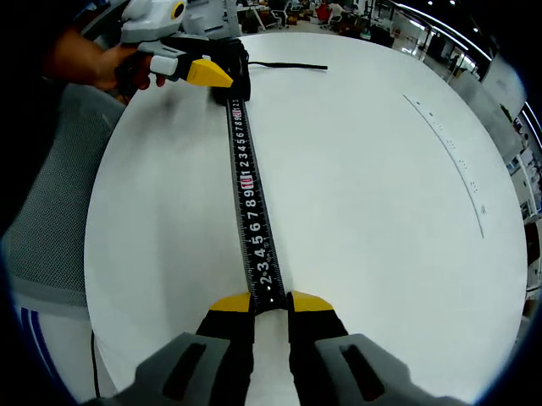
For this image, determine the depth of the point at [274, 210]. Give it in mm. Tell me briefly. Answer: It's roughly 151 millimeters from the lens.
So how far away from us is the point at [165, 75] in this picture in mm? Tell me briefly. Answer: 129 millimeters from the camera.
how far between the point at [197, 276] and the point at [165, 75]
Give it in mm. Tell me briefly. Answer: They're about 211 millimeters apart.
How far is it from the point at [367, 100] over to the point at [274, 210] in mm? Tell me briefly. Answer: I get 230 millimeters.
